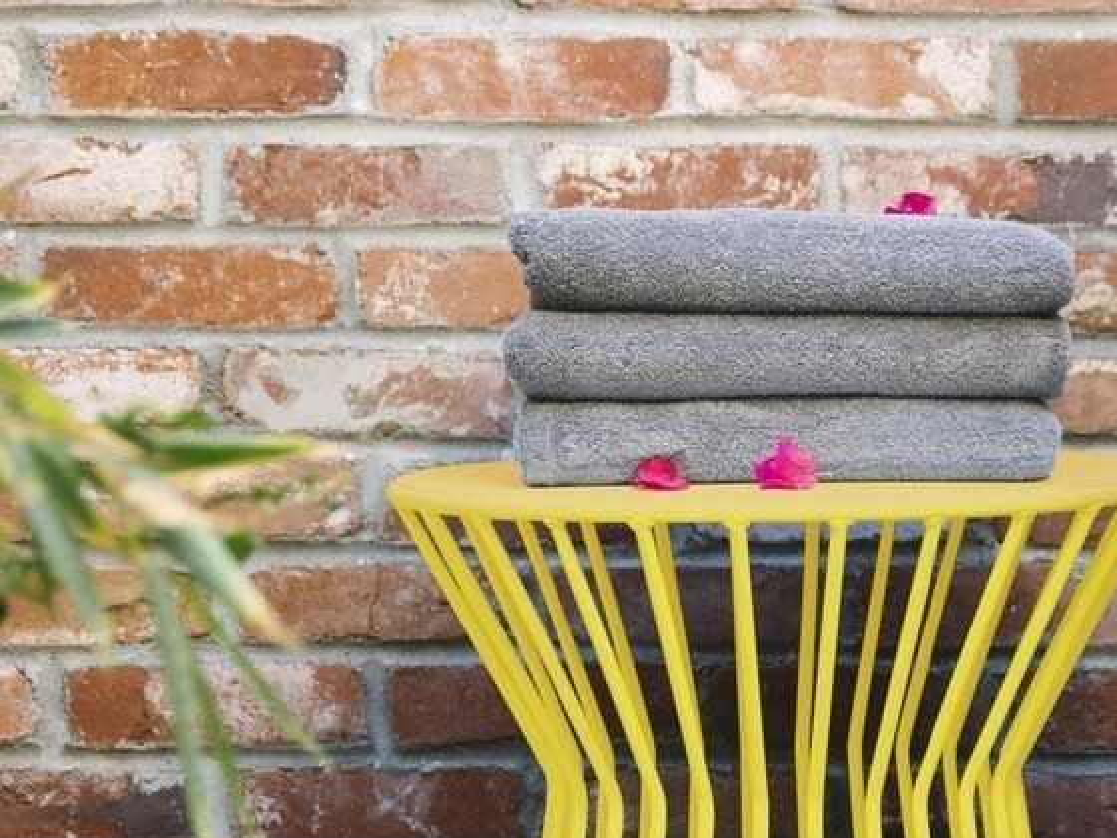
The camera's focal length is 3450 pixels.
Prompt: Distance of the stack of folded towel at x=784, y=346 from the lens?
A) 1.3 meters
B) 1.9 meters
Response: B)

